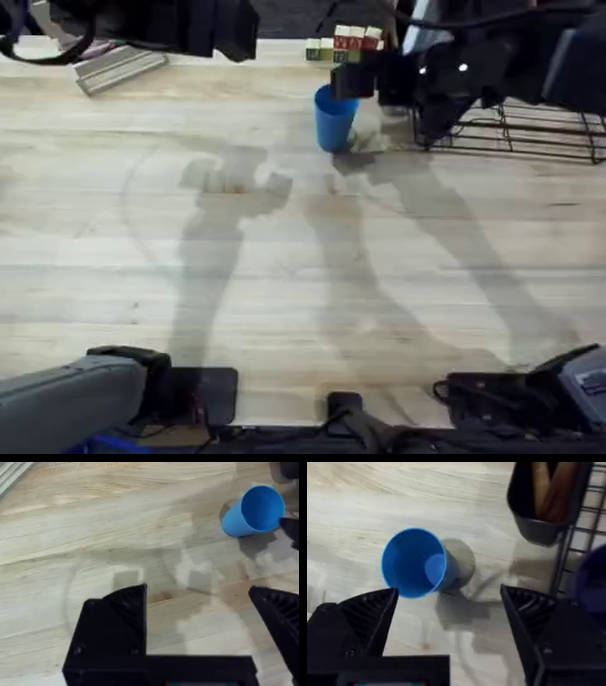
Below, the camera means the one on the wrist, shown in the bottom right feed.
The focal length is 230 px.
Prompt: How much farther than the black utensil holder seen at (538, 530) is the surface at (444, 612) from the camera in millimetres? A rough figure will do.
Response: 117

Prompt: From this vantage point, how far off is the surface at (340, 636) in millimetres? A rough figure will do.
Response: 122

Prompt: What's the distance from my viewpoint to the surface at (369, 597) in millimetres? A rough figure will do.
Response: 163

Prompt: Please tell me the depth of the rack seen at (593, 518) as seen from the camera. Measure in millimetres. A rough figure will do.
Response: 299

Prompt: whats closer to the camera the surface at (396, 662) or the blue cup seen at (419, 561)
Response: surface at (396, 662)

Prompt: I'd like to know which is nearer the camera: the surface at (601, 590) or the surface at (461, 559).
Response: surface at (601, 590)

